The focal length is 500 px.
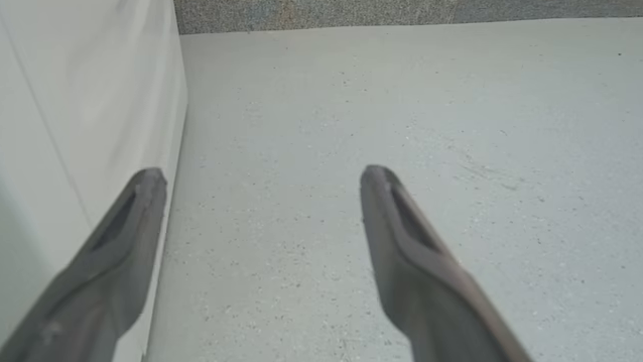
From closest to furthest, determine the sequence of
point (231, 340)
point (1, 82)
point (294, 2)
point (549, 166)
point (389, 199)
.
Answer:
point (389, 199) → point (1, 82) → point (231, 340) → point (549, 166) → point (294, 2)

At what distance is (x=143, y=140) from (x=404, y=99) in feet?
1.467

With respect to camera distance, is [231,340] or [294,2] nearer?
[231,340]

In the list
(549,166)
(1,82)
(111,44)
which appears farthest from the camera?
(549,166)

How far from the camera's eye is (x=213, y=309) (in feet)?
1.770

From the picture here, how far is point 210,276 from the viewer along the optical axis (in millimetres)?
563

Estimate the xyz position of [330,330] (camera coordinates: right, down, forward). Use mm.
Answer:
(6, 151, 537)

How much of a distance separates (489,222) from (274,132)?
12.08 inches

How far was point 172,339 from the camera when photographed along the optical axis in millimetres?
515

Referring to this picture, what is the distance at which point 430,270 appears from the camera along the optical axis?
3.35 inches

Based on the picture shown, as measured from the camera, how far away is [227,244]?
59.4 cm

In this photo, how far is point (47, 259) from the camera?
0.895 feet

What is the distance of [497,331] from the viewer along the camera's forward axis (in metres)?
0.076

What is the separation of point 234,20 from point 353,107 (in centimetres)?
28.4

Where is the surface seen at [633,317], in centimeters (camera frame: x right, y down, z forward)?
(32.2, 13.9, 57.2)

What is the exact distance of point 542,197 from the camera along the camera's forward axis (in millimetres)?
676

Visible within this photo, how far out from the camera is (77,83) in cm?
30.8

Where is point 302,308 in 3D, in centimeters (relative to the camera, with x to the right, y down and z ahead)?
(-2.2, 13.3, 54.9)

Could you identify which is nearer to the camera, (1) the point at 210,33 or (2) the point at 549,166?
(2) the point at 549,166

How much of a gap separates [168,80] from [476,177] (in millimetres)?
423

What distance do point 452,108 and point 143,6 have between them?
0.495m

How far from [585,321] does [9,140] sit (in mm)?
564

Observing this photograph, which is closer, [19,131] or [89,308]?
[89,308]
